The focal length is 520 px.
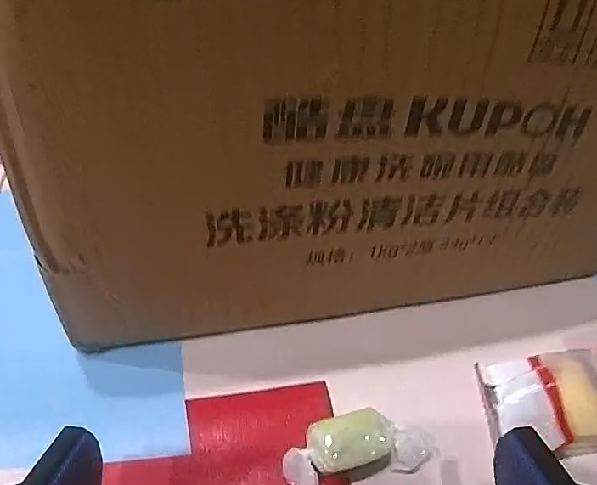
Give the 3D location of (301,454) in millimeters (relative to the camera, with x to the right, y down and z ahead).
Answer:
(1, 62, 145)

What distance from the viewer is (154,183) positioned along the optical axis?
0.417ft

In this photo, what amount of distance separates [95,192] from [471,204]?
11.2cm

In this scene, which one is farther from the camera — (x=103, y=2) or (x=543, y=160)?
(x=543, y=160)

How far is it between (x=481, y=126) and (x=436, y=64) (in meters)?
0.03

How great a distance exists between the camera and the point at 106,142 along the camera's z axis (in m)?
0.12

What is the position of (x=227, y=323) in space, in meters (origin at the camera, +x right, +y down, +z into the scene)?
(-0.024, 0.027, 0.176)

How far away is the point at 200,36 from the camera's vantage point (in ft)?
0.34

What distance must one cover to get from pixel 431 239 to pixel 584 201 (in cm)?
6.4

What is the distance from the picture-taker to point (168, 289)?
0.16 m

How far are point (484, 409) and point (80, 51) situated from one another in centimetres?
16.1

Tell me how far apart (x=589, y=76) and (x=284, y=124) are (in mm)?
90

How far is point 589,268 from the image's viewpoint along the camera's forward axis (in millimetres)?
211

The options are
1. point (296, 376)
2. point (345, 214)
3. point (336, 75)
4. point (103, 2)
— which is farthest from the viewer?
point (296, 376)

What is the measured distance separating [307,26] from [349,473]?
0.407 ft

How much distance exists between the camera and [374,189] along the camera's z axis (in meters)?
0.15

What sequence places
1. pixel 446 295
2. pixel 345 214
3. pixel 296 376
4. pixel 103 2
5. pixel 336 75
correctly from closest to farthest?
pixel 103 2 → pixel 336 75 → pixel 345 214 → pixel 296 376 → pixel 446 295

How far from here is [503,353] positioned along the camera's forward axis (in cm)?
18.3

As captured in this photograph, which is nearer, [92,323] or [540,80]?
[540,80]

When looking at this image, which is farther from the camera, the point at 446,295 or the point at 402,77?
the point at 446,295

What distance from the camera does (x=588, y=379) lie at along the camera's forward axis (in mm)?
163

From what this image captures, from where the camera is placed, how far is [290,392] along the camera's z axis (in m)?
0.17

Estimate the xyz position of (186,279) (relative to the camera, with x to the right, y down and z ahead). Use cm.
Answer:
(-3.4, 1.1, 15.6)
